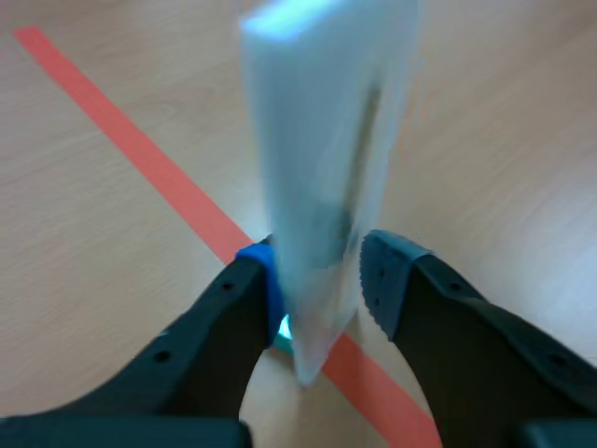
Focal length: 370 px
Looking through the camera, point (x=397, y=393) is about 15.0 centimetres away.
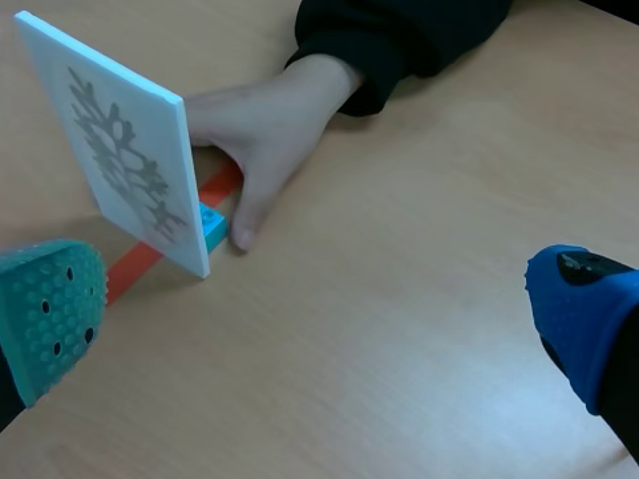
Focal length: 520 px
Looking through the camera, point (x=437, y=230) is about 37.5 centimetres away.
